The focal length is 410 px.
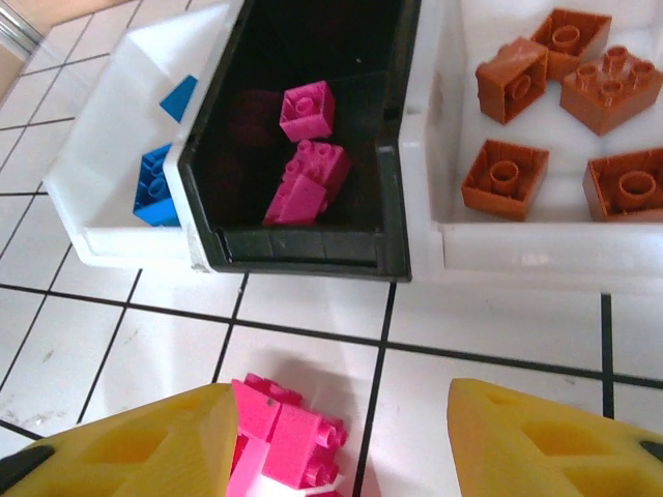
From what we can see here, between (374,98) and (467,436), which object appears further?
(374,98)

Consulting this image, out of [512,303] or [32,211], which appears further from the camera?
[32,211]

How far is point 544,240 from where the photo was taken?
162 mm

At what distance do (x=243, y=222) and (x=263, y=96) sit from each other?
0.086m

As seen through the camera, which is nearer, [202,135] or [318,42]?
[202,135]

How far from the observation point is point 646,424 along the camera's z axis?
160mm

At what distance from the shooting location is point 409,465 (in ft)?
0.612

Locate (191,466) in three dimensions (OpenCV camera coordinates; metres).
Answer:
(-0.023, 0.035, 0.067)

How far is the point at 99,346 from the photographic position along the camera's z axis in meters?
0.295

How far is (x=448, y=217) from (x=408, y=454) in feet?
0.379

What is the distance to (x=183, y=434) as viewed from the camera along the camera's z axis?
67 mm

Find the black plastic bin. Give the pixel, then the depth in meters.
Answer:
[311, 254], 0.212 meters

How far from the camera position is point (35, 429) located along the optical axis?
286mm

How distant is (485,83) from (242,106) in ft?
0.464

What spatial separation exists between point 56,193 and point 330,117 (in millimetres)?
191

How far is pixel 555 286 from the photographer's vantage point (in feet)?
0.550

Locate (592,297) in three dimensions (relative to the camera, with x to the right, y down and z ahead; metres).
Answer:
(0.120, 0.021, 0.186)

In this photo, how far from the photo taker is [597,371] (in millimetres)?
174
